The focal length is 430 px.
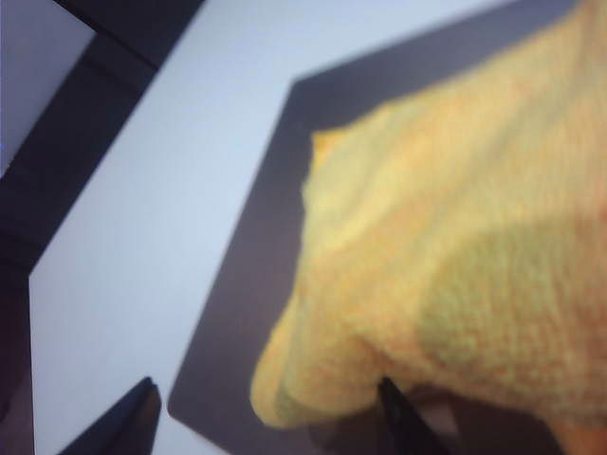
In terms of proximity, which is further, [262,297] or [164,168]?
[164,168]

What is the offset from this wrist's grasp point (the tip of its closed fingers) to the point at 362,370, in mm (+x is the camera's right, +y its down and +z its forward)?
(25, 5, 31)

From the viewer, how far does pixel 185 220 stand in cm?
37.3

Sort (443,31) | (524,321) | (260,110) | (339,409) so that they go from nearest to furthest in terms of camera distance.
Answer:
(524,321) → (339,409) → (443,31) → (260,110)

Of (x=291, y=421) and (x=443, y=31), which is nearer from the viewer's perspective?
(x=291, y=421)

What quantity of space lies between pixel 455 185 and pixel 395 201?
0.078 ft

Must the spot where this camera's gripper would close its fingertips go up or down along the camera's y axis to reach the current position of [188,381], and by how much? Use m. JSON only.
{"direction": "down", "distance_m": 0.047}

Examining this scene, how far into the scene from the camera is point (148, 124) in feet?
1.90

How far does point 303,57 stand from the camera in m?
0.35

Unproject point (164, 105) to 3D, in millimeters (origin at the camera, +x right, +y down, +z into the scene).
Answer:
(-187, -156, 561)

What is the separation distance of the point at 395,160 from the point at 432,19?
139 millimetres

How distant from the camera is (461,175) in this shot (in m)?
0.14

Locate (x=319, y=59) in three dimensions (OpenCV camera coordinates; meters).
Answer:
(0.008, -0.127, 0.329)

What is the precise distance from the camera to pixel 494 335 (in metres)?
0.09

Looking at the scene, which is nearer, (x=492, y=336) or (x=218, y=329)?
(x=492, y=336)

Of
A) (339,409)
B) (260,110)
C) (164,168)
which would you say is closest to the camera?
(339,409)

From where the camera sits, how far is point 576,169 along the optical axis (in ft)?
0.33

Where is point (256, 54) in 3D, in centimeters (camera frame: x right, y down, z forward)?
(-5.1, -16.7, 41.9)

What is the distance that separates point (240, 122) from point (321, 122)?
14.7 centimetres

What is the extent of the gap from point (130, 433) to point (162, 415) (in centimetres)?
21.8

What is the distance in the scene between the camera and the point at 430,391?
0.458 feet

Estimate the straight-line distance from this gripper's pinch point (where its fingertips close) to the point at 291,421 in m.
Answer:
0.06

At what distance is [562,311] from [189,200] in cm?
34.0

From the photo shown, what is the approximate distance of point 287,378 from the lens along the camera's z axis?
0.14 metres

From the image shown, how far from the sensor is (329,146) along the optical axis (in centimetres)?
21.4

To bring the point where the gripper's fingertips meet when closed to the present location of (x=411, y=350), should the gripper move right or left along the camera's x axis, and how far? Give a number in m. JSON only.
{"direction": "right", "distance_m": 0.035}

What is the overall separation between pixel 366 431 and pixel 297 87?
219 mm
